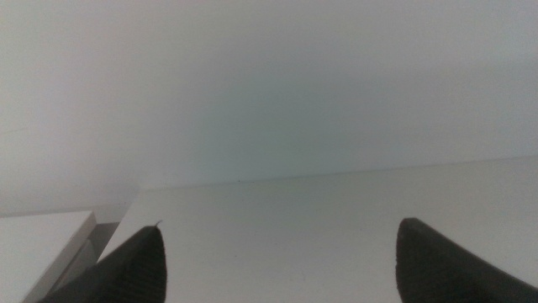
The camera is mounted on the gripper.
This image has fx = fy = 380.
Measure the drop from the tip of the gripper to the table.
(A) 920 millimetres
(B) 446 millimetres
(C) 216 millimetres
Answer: C
